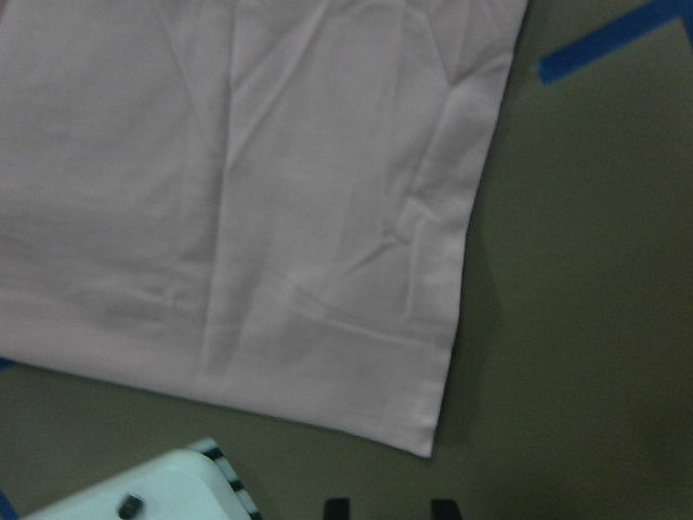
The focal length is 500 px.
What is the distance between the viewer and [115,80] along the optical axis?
214mm

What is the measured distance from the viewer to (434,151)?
208 mm

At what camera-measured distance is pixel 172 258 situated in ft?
0.744

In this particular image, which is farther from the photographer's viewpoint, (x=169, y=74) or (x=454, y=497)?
(x=454, y=497)

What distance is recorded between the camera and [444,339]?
22.2cm

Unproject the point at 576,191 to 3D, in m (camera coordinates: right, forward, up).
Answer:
(0.094, 0.205, 0.028)

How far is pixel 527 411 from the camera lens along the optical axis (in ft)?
0.735

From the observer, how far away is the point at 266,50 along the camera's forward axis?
20.7cm

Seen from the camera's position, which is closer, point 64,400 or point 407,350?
point 407,350

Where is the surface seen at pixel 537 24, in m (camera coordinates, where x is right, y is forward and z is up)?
(0.074, 0.194, 0.091)

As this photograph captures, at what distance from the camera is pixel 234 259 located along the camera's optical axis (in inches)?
8.85

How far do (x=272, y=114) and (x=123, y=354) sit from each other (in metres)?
0.133

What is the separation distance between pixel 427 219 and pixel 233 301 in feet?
0.310

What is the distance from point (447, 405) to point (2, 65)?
24.9 centimetres

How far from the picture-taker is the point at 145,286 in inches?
9.11

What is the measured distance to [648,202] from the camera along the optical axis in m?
0.203

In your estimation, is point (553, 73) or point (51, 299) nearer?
point (553, 73)

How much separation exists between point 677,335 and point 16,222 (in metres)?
0.299

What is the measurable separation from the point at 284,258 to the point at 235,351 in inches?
1.99

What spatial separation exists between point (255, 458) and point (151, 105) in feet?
0.557

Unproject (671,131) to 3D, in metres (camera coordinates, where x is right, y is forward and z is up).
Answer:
(0.128, 0.197, 0.050)
